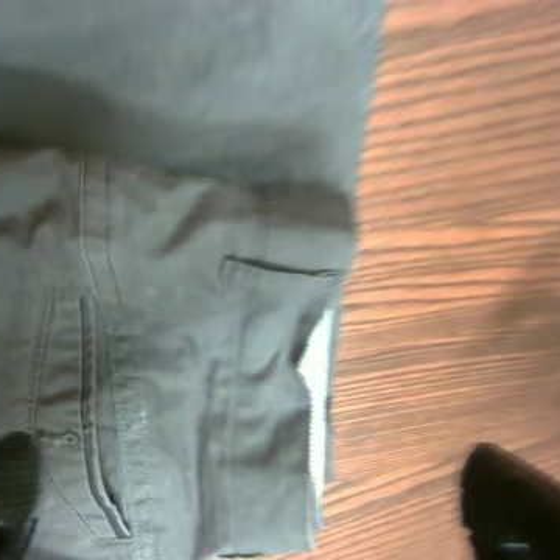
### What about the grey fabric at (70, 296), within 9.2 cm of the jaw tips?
no

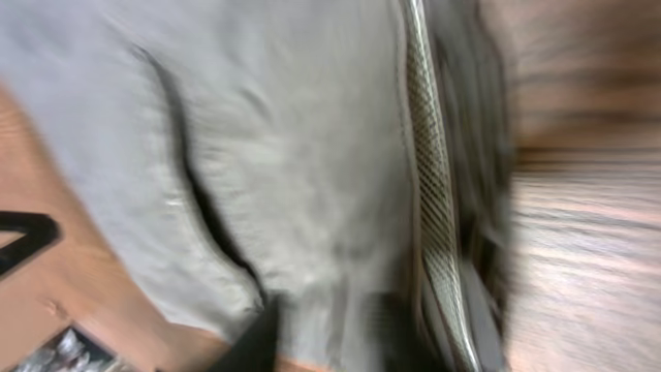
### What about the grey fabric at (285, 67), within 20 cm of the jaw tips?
yes

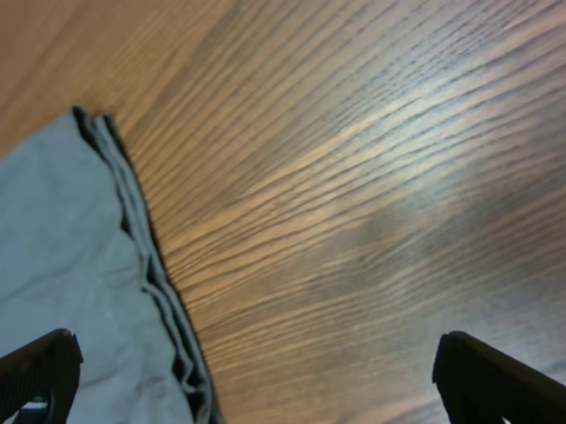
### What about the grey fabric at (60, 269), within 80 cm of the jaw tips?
yes

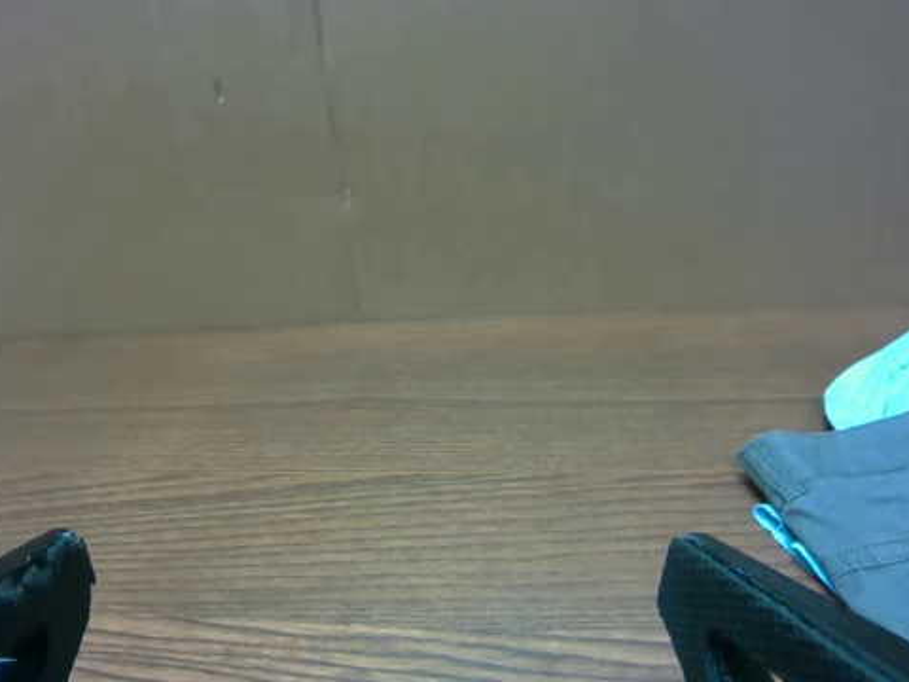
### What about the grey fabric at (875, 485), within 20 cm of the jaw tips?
no

